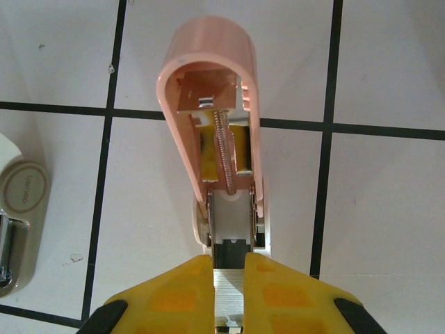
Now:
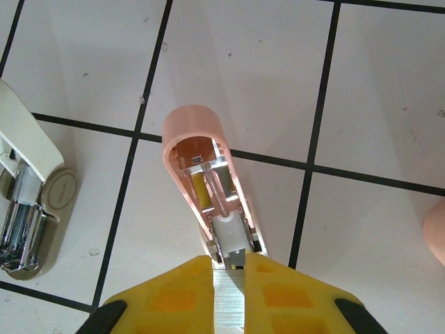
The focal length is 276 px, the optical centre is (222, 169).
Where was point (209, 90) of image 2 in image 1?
hidden
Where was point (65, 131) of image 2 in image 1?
[26, 118]
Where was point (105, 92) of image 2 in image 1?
[66, 64]
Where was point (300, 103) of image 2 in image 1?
[307, 47]
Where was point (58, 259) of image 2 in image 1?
[36, 270]
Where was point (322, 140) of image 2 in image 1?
[340, 91]
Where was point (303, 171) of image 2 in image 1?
[320, 133]
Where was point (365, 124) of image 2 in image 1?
[396, 64]
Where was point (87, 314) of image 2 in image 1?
[78, 330]
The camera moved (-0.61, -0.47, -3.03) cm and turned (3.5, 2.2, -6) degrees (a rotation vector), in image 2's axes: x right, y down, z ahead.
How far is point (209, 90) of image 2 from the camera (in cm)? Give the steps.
Match in image 1: hidden, so can't triangulate
Depth by eye: about 15.9 cm
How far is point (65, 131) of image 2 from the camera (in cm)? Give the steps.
Match in image 1: (26, 118)
Lens distortion: small
With the camera's turn undone = (26, 118) rotated by (-3.5, -2.2, 6) degrees = (18, 113)
Parallax in x = 18 - 65 = -47 px
Pixels from centre = 18 - 222 = -204 px
Depth = (focal length * move right - pixels from centre * move ahead) / parallax = (276 * (-0.61) - (-204) * (-3.03)) / (-47) = (-168.36 - 618.12) / (-47) = -786.48 / (-47) = 16.7 cm
